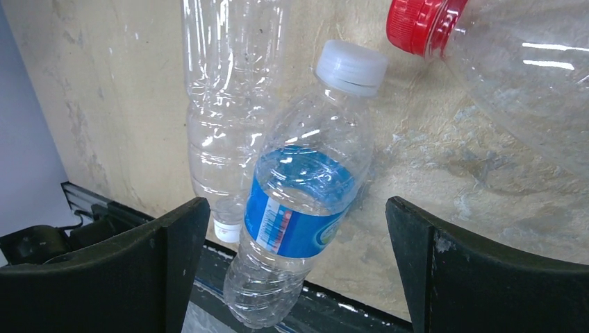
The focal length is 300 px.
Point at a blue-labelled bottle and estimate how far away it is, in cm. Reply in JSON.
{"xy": [315, 156], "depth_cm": 14.9}
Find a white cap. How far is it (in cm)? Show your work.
Location: (350, 69)
Opposite edges: (319, 58), (383, 79)
Span in the image = sqrt((383 - 319)^2 + (79 - 58)^2) = 67 px
True span ≈ 3.0 cm
Distance from the camera = focal length * true span / span in the image = 300 * 3.0 / 67 = 13.4 cm
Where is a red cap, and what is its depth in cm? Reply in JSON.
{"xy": [408, 34], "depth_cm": 11.0}
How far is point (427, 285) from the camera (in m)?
0.103
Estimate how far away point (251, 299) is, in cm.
21.6
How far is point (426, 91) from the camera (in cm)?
15.5
